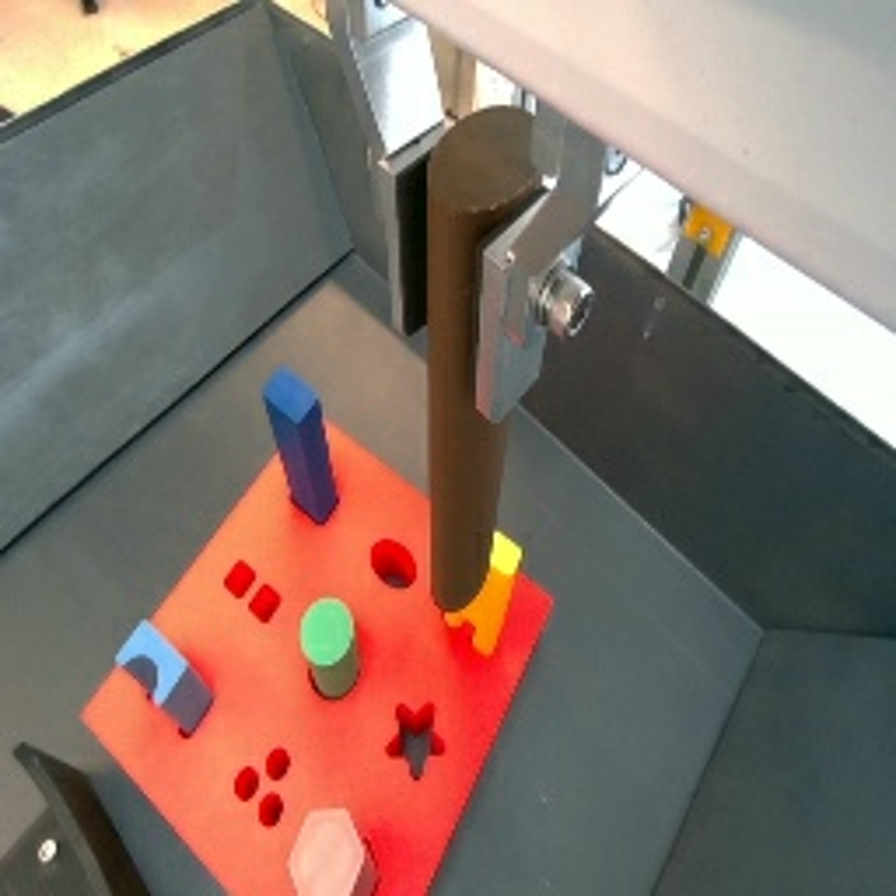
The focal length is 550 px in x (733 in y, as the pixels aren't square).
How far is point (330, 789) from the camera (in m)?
0.340
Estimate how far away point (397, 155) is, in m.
0.133
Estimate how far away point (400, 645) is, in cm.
37.9
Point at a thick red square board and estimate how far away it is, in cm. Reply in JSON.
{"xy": [257, 673], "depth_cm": 36.8}
